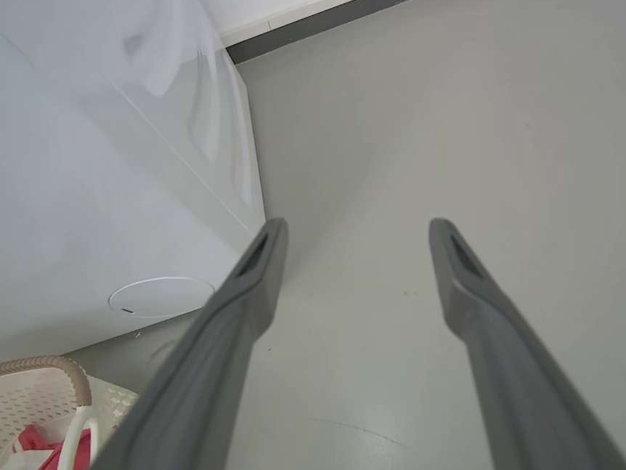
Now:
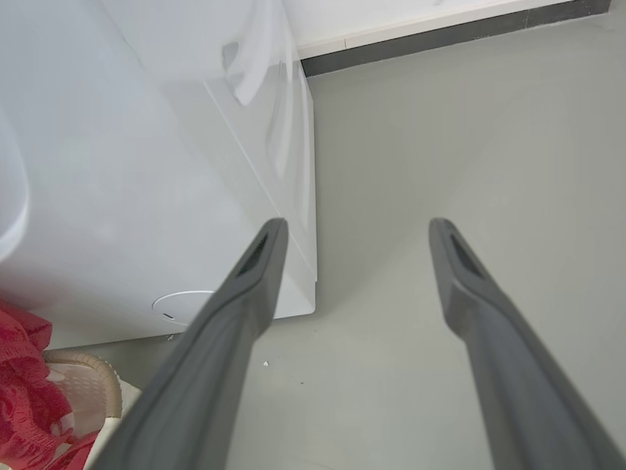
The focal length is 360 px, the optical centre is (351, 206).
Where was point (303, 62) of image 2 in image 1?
[229, 49]
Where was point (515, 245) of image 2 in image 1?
[449, 193]
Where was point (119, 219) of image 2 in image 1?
[50, 220]
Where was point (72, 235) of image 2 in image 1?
[9, 244]
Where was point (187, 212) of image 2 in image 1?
[115, 204]
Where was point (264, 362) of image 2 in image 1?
hidden
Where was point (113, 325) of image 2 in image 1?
[76, 332]
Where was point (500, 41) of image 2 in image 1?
[419, 4]
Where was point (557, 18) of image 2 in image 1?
out of view
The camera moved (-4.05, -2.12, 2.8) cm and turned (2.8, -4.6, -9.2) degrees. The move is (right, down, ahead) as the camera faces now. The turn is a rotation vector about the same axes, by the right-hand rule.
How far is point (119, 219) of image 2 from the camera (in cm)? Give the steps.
Same point in image 1: (50, 220)
Lens distortion: small
Corrected for the turn = (50, 220) rotated by (-2.8, 4.6, 9.2) degrees = (96, 193)
Shift in y = 193 - 219 = -26 px
Pixels from centre = 193 - 206 = -13 px
Depth = (focal length * move down - pixels from centre * move ahead) / shift = (360 * (-2.12) - (-13) * 2.8) / (-26) = (-763.2 - (-36.4)) / (-26) = -726.8 / (-26) = 28.0 cm
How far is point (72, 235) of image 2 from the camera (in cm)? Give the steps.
Same point in image 1: (9, 244)
Lens distortion: too large to triangulate
Depth ~ 29.3 cm
